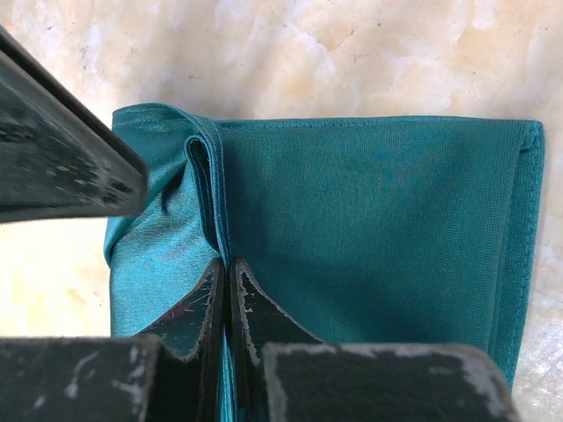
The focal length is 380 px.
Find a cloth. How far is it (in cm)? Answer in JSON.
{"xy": [372, 210], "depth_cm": 12.9}
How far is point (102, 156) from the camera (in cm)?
10.8
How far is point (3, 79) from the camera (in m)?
0.09
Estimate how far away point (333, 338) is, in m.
0.14
